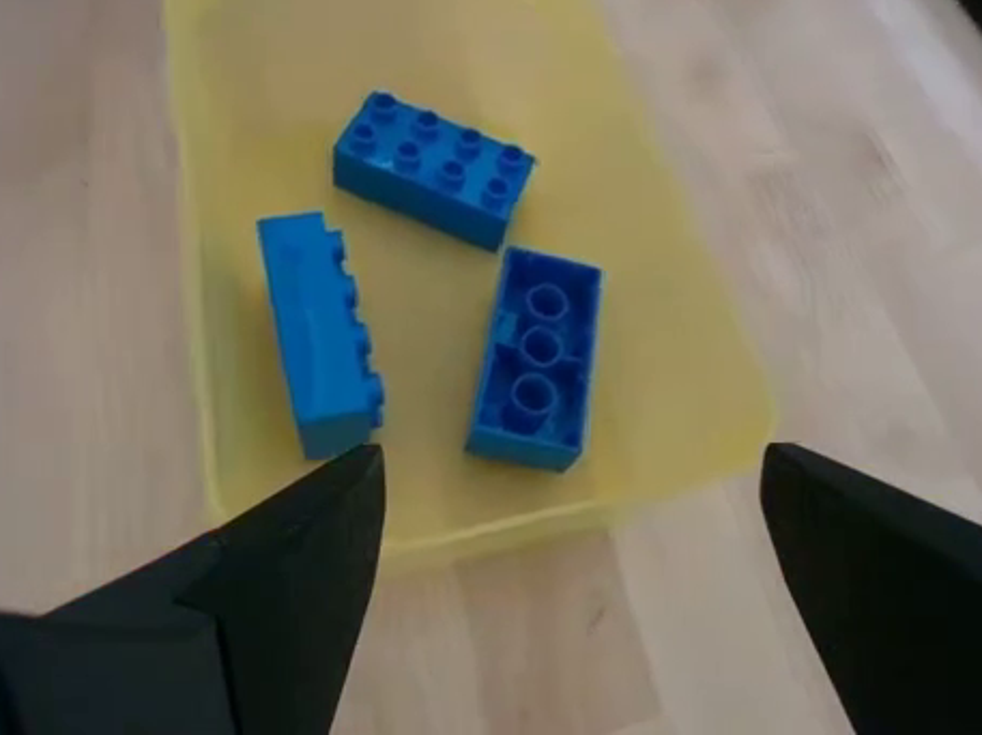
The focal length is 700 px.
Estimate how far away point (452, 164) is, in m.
0.230
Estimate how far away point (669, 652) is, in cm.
19.6
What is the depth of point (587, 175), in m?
0.273
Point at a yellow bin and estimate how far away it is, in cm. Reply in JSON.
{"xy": [673, 316], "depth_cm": 25.1}
